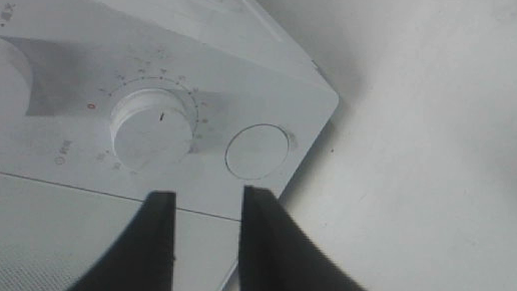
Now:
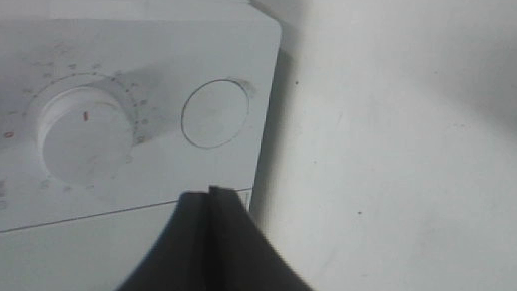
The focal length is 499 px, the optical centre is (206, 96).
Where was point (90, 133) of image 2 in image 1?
[159, 131]
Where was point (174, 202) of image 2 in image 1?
[192, 211]
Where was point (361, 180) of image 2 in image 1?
[362, 254]
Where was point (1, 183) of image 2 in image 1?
[68, 143]
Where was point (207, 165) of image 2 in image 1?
[232, 191]
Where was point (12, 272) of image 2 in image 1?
[41, 219]
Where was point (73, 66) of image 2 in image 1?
[165, 71]
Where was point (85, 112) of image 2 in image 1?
[163, 113]
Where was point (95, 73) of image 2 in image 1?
[179, 83]
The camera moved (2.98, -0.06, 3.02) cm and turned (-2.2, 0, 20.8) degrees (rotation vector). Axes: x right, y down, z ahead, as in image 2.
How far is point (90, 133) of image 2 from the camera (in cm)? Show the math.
In image 1: (159, 131)
Lens distortion: small
Without the rotation = (159, 131) rotated by (2.2, 0, -20.8) degrees = (171, 127)
Disparity in x = 171 - 90 = 81 px
Pixels from centre = 171 - 206 = -35 px
Depth = (focal length · move right - pixels from centre · move ahead) / disparity = (499 · 2.98 - (-35) · 3.02) / 81 = (1487.02 - (-105.7)) / 81 = 1592.72 / 81 = 19.7 cm
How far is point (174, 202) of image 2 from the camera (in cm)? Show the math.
In image 1: (192, 211)
Lens distortion: small
Without the rotation = (192, 211) rotated by (2.2, 0, -20.8) degrees = (230, 189)
Disparity in x = 230 - 174 = 56 px
Pixels from centre = 230 - 206 = 24 px
Depth = (focal length · move right - pixels from centre · move ahead) / disparity = (499 · 2.98 - 24 · 3.02) / 56 = (1487.02 - 72.48) / 56 = 1414.54 / 56 = 25.3 cm
